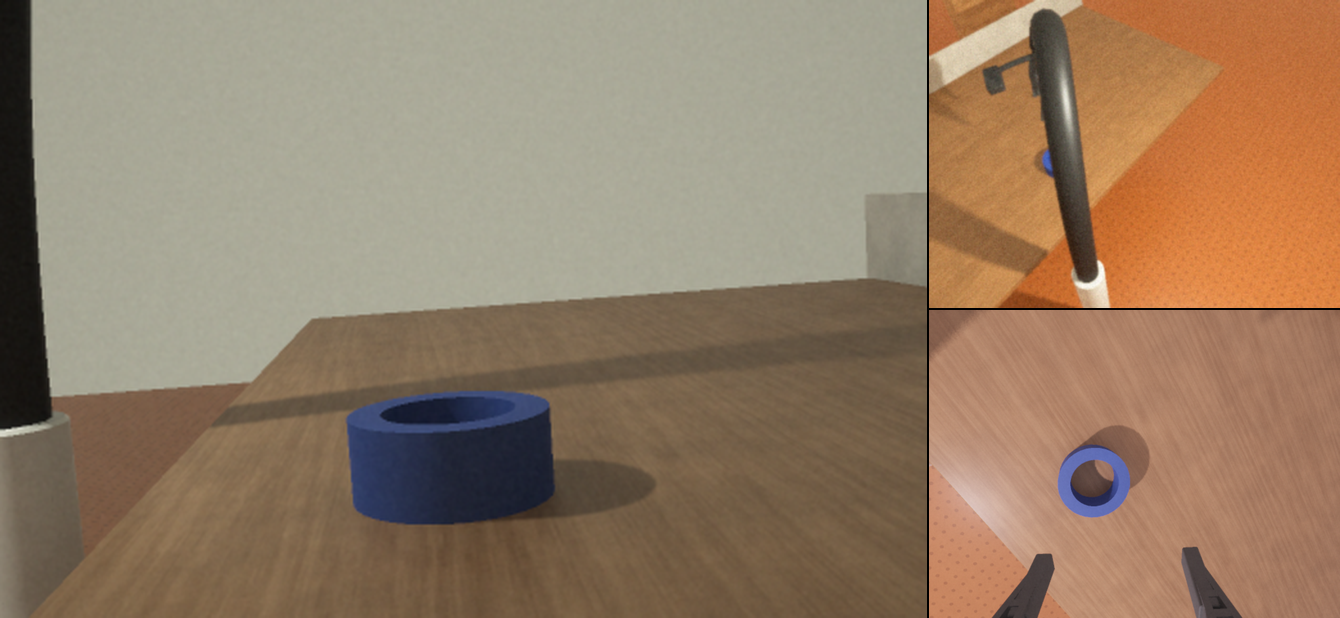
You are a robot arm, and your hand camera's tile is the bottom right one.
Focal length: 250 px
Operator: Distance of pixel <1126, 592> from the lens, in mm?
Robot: 494 millimeters.
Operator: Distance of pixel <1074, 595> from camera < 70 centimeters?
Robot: Yes.
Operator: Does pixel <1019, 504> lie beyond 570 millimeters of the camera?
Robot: No.
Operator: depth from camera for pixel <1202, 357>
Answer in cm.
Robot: 44.5 centimeters.
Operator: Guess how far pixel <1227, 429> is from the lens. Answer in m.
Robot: 0.484 meters.
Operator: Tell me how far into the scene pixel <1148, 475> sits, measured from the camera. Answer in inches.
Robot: 18.1 inches.
